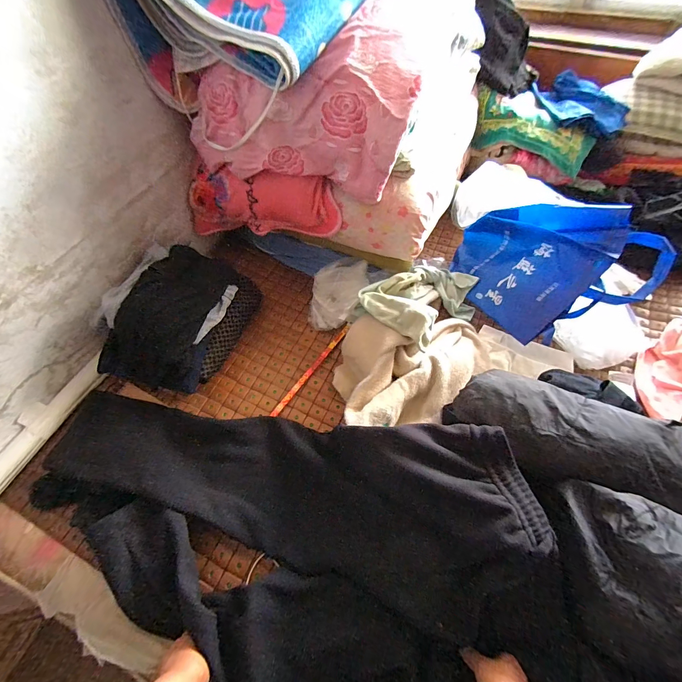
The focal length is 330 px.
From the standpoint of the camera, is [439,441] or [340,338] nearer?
[439,441]

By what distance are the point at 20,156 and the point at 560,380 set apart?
42.69 inches

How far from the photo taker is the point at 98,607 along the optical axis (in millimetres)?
558

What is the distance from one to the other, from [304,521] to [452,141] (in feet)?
3.59

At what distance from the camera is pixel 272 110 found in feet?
2.06

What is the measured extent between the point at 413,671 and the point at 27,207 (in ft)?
3.30

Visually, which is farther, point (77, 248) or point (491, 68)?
point (491, 68)

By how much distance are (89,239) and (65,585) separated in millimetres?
659

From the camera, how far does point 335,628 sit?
0.54 metres

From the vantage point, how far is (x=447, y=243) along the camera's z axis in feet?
3.52

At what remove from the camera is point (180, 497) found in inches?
24.59

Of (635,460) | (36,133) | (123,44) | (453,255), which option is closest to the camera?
(635,460)

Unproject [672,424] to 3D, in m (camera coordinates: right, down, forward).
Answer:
(0.572, 0.144, 0.564)

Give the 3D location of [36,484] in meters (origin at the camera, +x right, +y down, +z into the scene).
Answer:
(-0.610, 0.288, 0.654)

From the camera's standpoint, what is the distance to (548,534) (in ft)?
1.51

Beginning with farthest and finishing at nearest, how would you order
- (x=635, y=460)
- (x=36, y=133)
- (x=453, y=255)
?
(x=453, y=255) > (x=36, y=133) > (x=635, y=460)

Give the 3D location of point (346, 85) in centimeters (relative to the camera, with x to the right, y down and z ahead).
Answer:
(0.9, -45.7, 58.4)

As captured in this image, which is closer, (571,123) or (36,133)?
(36,133)

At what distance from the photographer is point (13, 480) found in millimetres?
661

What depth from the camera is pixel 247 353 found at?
83.2 cm

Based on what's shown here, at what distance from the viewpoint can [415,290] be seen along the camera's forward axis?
0.85 meters

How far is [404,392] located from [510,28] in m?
1.25

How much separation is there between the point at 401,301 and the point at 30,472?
855 mm
